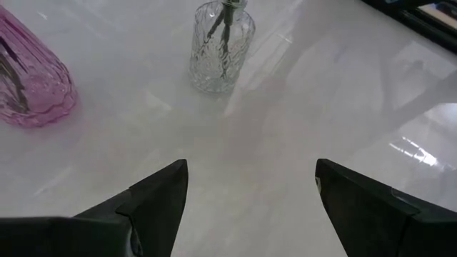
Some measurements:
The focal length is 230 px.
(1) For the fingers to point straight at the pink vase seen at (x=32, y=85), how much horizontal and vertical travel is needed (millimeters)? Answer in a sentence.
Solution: It needs 184 millimetres to the left and 25 millimetres up.
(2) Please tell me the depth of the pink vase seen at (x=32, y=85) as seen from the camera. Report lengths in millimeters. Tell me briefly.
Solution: Maybe 200 millimetres.
